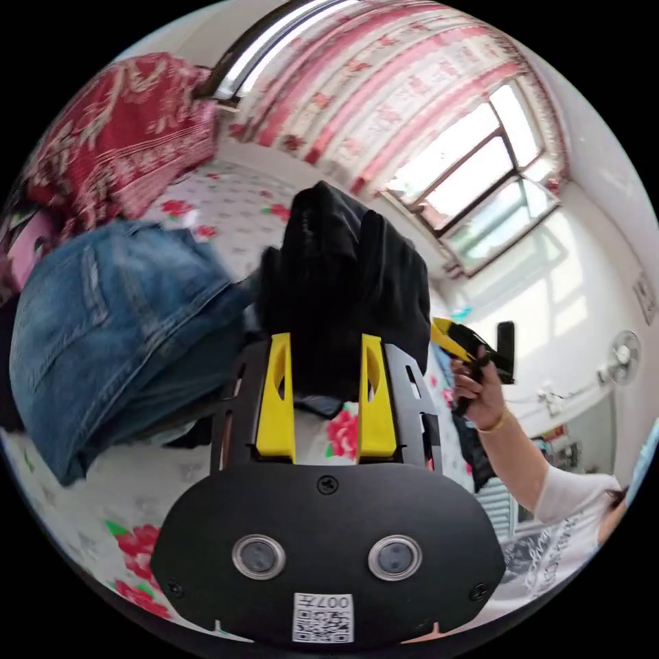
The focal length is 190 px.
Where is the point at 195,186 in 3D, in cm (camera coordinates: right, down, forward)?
(-61.8, -67.6, 58.5)

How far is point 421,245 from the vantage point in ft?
5.53

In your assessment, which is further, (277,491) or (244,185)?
(244,185)

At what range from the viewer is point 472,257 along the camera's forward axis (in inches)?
68.81

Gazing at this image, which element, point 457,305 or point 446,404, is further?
point 457,305

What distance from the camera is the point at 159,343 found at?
0.405 ft

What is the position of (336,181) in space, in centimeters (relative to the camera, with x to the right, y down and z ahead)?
(3.3, -101.3, 103.9)

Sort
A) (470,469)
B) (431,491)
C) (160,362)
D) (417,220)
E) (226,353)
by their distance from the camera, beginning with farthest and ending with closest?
(417,220) → (470,469) → (226,353) → (160,362) → (431,491)

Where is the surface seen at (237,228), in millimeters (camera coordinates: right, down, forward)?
(-351, -396, 602)

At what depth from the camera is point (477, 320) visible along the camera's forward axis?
1797mm

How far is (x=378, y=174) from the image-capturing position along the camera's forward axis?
1020mm

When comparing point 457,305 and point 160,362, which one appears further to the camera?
point 457,305

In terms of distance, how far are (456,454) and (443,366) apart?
0.49 meters

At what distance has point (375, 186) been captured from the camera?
1.09 m

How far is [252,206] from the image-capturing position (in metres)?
0.73

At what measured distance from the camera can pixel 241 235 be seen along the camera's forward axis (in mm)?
595

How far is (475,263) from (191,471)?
258.4 cm

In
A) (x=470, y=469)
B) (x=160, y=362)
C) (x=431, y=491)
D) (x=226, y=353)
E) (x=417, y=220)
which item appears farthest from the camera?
(x=417, y=220)

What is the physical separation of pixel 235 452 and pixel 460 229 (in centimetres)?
262.4

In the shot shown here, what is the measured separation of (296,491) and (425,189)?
2125 mm

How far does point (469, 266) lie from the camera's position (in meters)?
1.76

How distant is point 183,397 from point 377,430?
20.8cm
